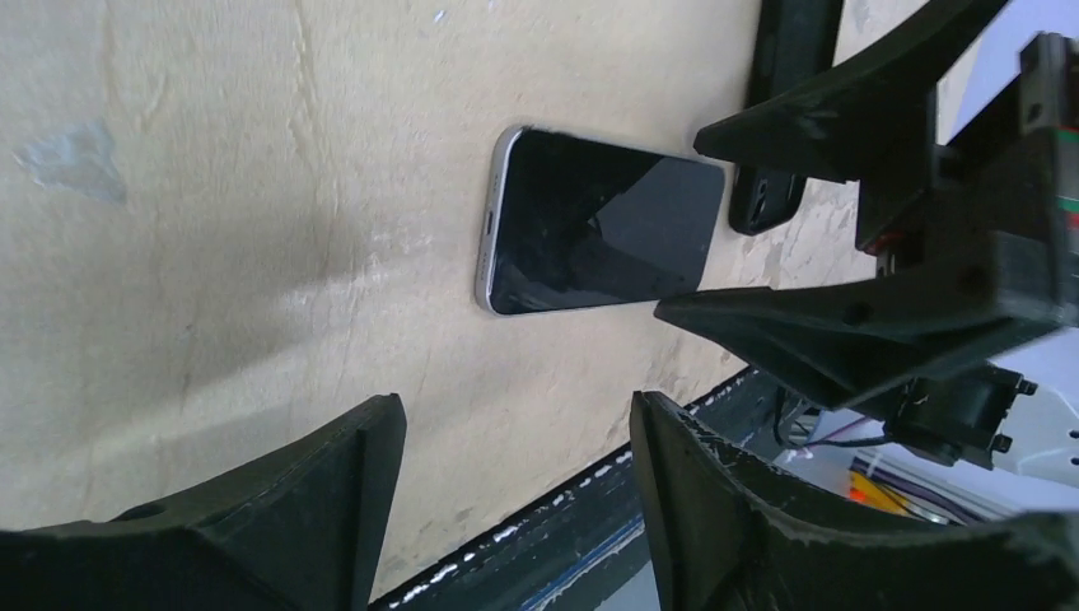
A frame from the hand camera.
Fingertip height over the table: 6.0 cm
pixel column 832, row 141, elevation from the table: 6.1 cm
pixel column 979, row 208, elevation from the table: 12.6 cm
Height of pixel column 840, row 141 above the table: 6.4 cm
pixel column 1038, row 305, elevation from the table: 14.9 cm
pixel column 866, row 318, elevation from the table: 11.2 cm
